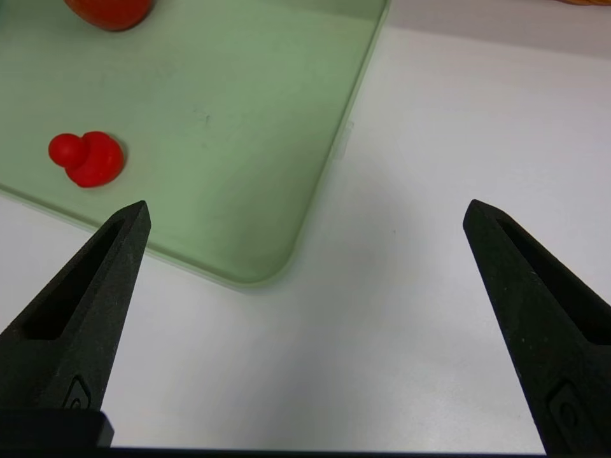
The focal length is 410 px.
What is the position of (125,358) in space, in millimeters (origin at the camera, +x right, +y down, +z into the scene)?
(-130, 94, 286)

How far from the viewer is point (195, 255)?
0.297 meters

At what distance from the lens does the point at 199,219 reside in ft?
0.994

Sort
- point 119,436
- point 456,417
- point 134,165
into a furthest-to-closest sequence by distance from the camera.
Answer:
point 134,165 > point 119,436 > point 456,417

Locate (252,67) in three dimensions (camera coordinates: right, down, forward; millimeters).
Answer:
(-43, -130, 329)

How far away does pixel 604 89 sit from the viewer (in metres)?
0.288

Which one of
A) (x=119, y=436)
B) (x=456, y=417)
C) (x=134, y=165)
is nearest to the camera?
(x=456, y=417)

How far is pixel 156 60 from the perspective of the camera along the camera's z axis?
345 millimetres

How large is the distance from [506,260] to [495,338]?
18.3 centimetres

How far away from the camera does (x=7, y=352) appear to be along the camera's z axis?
0.066 metres

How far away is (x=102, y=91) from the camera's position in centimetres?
34.6

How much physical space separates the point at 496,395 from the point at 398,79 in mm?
221

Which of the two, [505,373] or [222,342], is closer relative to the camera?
[505,373]

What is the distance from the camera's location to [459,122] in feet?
0.972

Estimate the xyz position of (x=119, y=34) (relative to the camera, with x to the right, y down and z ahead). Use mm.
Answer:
(-168, -177, 359)

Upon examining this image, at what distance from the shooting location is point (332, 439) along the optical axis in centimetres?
25.5

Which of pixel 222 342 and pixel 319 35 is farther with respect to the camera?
pixel 319 35

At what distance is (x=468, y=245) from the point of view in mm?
274

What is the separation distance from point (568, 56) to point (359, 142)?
0.496 ft

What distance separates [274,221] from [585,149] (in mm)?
207

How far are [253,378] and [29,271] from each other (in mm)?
205

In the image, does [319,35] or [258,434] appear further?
[319,35]
